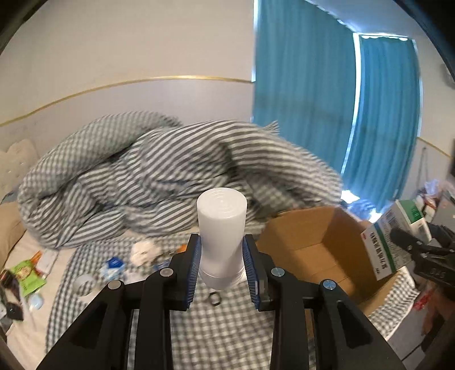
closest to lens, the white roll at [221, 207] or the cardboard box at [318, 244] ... The white roll.
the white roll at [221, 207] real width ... 3 centimeters.
